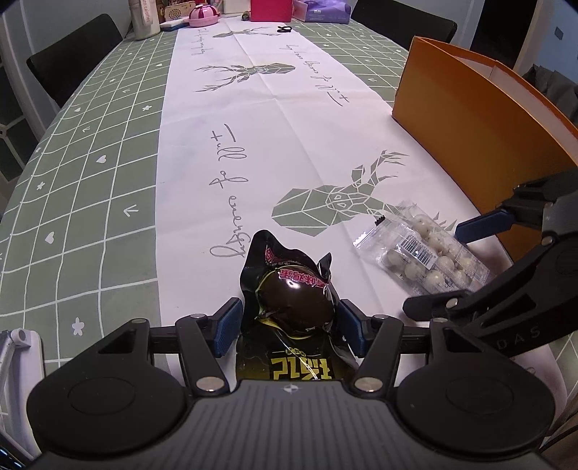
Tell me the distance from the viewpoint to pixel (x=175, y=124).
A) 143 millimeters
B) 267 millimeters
B) 267 millimeters
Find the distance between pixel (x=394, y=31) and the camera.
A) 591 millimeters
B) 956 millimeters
A) 591 millimeters
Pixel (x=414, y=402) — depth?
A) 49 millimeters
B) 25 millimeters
A) 49 millimeters
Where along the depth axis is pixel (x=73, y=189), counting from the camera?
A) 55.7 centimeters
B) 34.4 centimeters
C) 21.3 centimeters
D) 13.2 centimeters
C) 21.3 centimeters
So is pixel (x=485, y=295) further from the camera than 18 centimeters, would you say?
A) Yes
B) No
B) No
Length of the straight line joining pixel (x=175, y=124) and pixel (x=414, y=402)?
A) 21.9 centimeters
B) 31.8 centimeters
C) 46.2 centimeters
B) 31.8 centimeters
